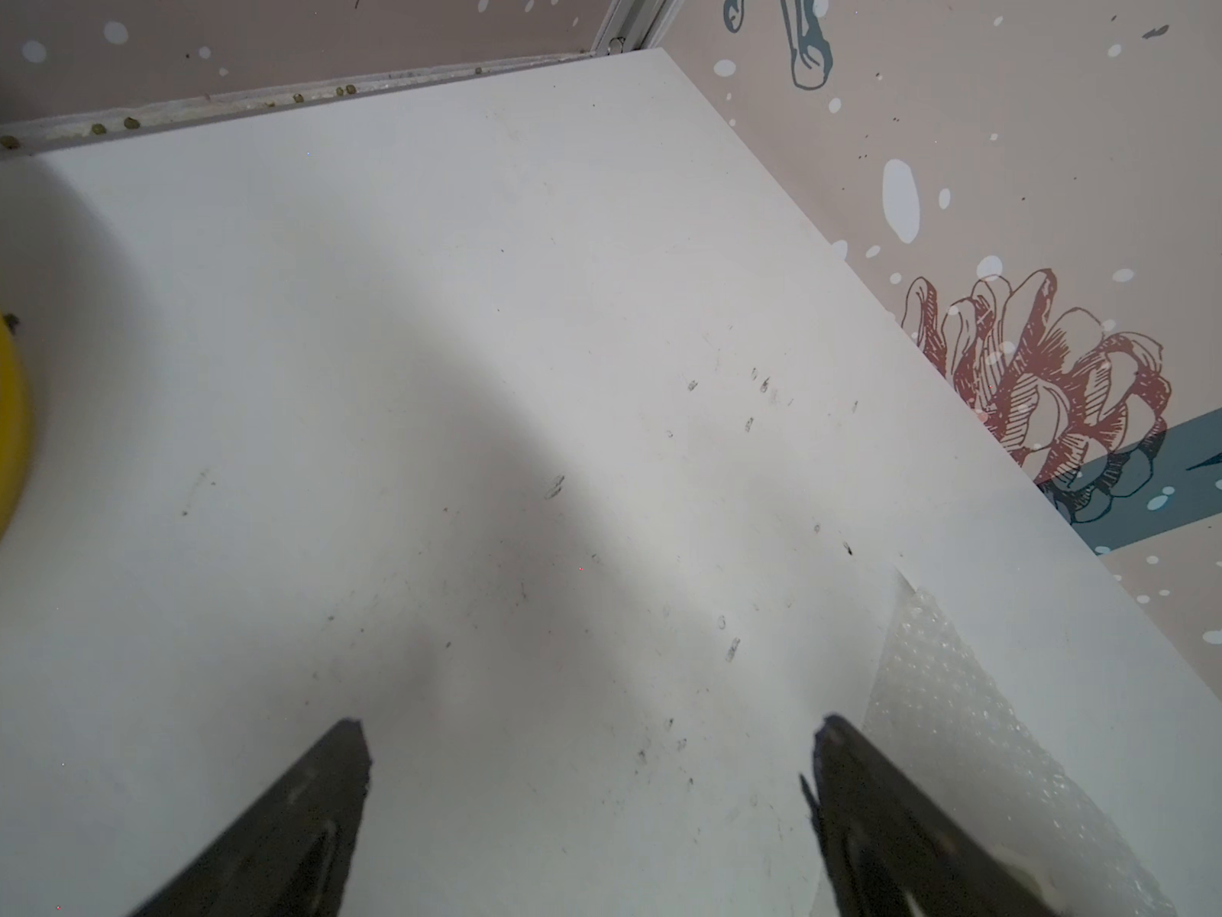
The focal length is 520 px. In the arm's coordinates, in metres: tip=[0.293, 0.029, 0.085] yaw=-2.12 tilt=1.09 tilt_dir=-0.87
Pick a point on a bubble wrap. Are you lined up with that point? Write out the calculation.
Bubble wrap: at (942, 720)
Where the gripper would land if it went straight down: (455, 750)
Gap right in the image ~ 0.252 m
Gap up in the image ~ 0.014 m
Image right, in the arm's axes = (cos(yaw), sin(yaw)) = (cos(-2.12), sin(-2.12)) = (-0.522, -0.853)
Image up, in the arm's axes = (-sin(yaw), cos(yaw)) = (0.853, -0.522)
Move = gap right * image right + gap up * image up = 0.252 * (-0.522, -0.853) + 0.014 * (0.853, -0.522) = (-0.120, -0.222) m
New position = tip + move = (0.293, 0.029) + (-0.120, -0.222) = (0.173, -0.193) m
Distance to move = sqrt((-0.120)**2 + (-0.222)**2) = 0.252 m
Lined up (within 0.02 m)? 0.252 >= 0.02, so no
